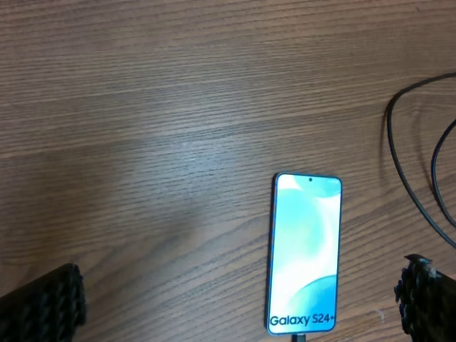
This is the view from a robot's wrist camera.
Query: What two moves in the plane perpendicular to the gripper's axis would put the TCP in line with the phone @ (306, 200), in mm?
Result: right: 74 millimeters, down: 90 millimeters
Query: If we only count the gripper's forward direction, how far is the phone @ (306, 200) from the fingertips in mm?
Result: about 194 millimeters
